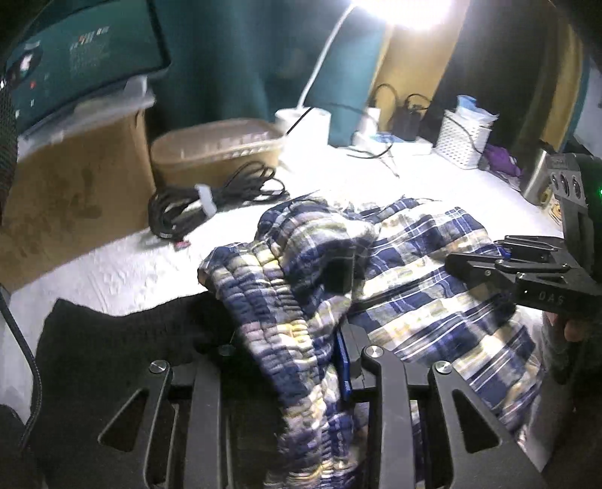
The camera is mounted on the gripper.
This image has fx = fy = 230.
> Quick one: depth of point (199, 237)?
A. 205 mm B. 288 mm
A
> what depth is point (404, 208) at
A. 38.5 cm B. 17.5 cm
B
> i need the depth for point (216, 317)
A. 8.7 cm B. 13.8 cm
B
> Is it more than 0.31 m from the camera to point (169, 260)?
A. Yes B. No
B
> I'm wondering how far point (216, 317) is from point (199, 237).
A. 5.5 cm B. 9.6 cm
B
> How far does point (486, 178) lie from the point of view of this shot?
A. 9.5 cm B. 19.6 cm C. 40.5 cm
C
